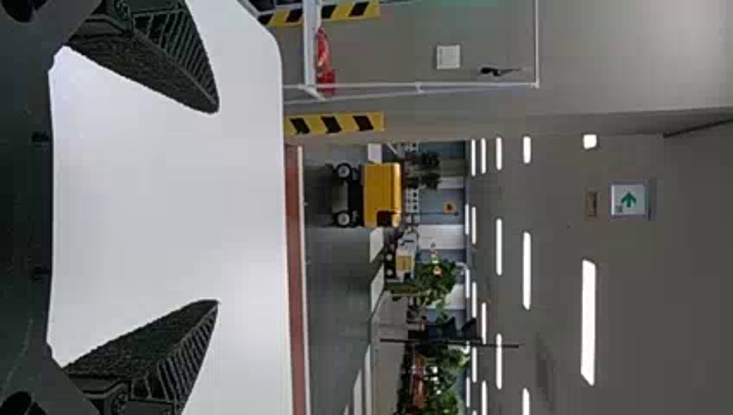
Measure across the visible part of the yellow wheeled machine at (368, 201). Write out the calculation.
True size: about 71.5 cm
Edge pixels: (368, 165), (368, 227)
Size in the image = 227 - 165 = 62 px
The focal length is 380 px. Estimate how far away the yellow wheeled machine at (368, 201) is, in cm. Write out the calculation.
Depth = focal length * true size / size in the image = 380 * 71.5 / 62 = 438.2 cm
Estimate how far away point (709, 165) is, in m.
2.248
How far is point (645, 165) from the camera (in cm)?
290.5
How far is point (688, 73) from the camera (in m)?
1.883
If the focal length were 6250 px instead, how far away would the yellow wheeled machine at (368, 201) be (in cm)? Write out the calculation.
Depth = focal length * true size / size in the image = 6250 * 71.5 / 62 = 7207.7 cm
